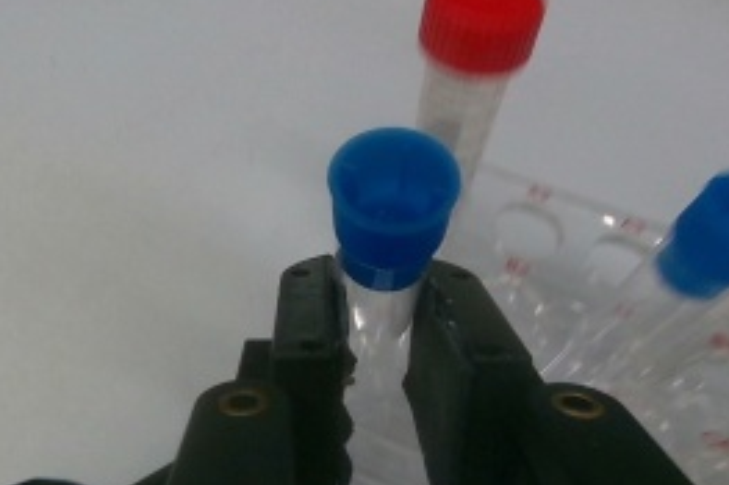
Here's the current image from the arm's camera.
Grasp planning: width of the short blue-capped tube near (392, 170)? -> 13 mm
